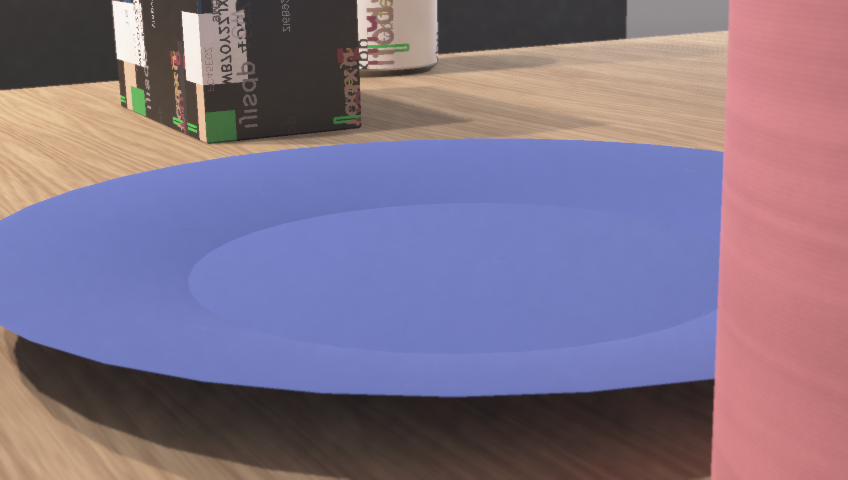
> I wonder if the plate at (385, 268) is further away from the camera than the surface at (202, 371).
A: Yes
B: No
A
> Say whether the surface at (243, 143) is located less than 100 centimetres from the camera that shot this.
A: Yes
B: No
A
> Camera-to-surface at (818, 265) range?
A: 6.1 centimetres
B: 12.1 centimetres
B
> ok so the surface at (628, 189) and the surface at (753, 139), which one is further away from the camera in this shot
A: the surface at (628, 189)
B: the surface at (753, 139)
A
